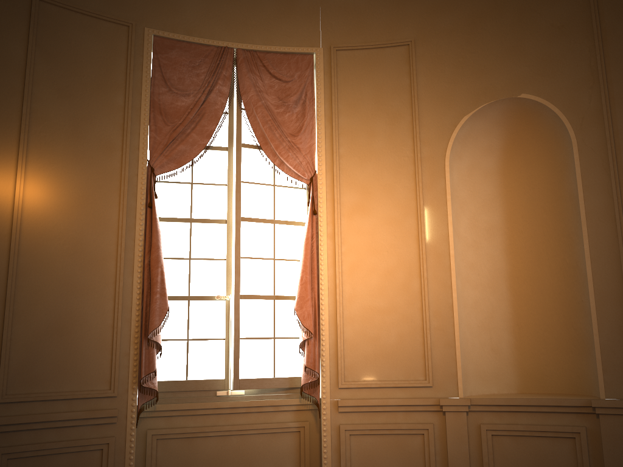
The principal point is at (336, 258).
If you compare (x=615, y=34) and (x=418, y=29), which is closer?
(x=615, y=34)

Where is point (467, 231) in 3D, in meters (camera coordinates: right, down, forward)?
(1.06, -0.21, 4.37)

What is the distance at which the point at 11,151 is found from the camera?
357cm

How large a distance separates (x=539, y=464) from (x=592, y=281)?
4.26ft

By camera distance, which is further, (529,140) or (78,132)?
(529,140)

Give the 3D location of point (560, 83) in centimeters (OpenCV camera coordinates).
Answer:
(166, -130, 401)

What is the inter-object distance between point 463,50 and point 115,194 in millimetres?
2927

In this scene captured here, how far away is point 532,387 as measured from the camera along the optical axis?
419 cm

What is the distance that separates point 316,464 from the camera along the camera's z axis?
420 centimetres

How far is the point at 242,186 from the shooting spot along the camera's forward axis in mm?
4350

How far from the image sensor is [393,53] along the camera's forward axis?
14.8ft

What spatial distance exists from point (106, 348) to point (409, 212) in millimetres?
2431

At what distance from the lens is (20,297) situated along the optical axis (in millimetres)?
3473

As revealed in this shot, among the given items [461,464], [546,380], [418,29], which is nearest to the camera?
[461,464]

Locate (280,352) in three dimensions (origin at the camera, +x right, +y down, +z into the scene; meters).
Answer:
(-0.44, 0.74, 4.24)

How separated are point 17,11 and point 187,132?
53.4 inches

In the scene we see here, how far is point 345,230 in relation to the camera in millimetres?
4270

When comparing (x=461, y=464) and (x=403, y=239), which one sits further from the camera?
(x=403, y=239)

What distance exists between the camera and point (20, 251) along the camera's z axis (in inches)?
138

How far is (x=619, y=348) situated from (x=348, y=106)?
271 cm

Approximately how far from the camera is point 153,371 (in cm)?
374

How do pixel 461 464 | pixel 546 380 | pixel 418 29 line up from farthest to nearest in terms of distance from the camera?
1. pixel 418 29
2. pixel 546 380
3. pixel 461 464

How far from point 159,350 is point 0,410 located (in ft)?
3.27
